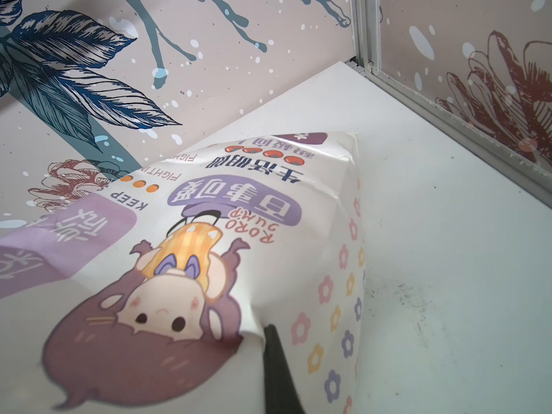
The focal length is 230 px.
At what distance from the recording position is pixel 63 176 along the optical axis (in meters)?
0.517

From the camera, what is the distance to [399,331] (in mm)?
220

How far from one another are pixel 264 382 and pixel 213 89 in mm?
528

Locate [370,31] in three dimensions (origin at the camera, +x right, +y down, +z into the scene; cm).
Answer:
(18.7, -33.0, 47.1)

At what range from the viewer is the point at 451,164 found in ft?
0.962

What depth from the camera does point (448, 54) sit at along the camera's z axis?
34.1 centimetres

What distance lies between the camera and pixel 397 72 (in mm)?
470

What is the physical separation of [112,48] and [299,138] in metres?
0.418

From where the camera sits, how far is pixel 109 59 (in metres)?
0.407

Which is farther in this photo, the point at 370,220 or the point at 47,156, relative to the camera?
the point at 47,156

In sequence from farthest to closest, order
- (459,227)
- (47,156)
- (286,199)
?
1. (47,156)
2. (459,227)
3. (286,199)

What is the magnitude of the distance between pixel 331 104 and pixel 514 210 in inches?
11.71

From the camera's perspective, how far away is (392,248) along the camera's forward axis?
0.859ft

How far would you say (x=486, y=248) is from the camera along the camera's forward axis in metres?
0.234

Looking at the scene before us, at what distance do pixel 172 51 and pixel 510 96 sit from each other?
0.519 meters

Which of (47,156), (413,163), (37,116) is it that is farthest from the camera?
(47,156)

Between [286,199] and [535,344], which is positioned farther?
[535,344]

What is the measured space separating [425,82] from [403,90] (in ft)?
0.166

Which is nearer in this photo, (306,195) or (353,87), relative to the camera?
(306,195)

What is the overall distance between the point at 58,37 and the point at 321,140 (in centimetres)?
48.6

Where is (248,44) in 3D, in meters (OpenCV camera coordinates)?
(-0.056, -0.303, 0.455)

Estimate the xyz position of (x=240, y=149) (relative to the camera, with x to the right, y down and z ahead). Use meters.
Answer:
(-0.032, -0.048, 0.206)

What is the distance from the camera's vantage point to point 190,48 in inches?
17.02
